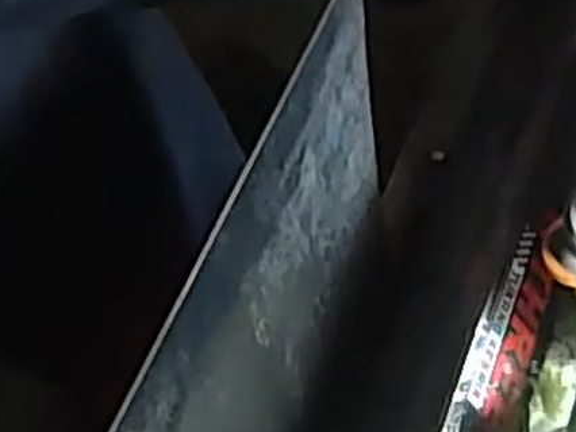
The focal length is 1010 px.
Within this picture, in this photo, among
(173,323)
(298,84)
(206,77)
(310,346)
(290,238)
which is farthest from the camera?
(206,77)

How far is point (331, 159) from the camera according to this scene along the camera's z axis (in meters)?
0.322

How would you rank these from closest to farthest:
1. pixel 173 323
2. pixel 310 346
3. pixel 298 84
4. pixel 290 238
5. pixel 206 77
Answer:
pixel 173 323, pixel 298 84, pixel 290 238, pixel 310 346, pixel 206 77

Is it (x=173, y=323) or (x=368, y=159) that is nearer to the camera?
(x=173, y=323)

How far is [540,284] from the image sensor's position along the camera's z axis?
0.953ft

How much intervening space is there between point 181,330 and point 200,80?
234 mm

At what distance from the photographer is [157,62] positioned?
413mm

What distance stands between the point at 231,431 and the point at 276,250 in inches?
2.21

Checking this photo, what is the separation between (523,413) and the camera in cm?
27.6

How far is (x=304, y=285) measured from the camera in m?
0.329

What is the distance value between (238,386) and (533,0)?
13.98 inches

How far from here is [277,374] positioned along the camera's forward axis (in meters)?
0.328

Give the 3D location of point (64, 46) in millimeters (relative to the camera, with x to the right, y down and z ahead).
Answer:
(-74, -56, 343)

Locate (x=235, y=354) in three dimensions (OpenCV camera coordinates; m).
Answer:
(-0.015, 0.039, 0.283)

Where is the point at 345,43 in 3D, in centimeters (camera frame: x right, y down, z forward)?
(1.7, -5.1, 30.1)

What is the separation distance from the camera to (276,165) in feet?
0.899

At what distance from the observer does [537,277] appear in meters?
0.292

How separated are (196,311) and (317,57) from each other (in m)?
0.082

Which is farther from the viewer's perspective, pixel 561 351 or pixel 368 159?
pixel 368 159

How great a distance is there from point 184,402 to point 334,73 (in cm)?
10.7

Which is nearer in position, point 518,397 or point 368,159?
point 518,397

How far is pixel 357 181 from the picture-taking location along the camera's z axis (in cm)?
35.7

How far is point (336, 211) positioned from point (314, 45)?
7.8cm
